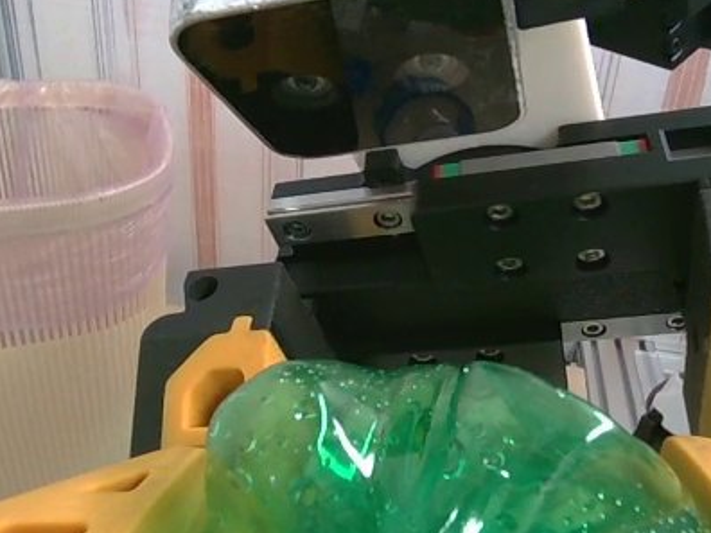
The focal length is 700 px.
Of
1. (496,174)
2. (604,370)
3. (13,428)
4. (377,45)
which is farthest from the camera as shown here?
(604,370)

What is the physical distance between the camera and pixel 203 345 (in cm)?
13.0

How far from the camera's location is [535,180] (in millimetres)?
127

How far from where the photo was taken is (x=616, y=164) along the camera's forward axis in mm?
124

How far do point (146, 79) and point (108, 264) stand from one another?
407 millimetres

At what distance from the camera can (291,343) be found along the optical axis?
13.8cm

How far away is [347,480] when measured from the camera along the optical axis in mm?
75

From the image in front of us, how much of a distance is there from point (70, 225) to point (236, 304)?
0.336m

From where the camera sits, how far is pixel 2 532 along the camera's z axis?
0.077 m

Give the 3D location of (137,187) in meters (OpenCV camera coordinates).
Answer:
(-0.135, -0.050, 0.450)

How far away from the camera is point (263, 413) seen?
3.30 inches

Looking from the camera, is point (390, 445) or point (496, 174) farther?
point (496, 174)

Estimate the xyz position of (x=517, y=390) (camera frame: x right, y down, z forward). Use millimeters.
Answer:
(19, 14, 81)

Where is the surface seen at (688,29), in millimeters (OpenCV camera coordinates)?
(105, -74, 206)

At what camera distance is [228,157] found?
2.733ft

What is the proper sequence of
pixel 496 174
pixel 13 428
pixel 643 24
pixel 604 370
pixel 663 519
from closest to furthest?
pixel 663 519, pixel 496 174, pixel 643 24, pixel 13 428, pixel 604 370

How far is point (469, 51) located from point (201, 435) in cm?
7.7

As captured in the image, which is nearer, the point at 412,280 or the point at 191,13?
the point at 191,13

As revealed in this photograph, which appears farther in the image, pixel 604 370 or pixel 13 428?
pixel 604 370

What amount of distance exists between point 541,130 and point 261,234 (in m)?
0.748

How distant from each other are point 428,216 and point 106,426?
470 mm

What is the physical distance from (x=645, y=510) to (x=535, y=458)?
0.46 inches

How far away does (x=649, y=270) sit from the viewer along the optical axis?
135mm
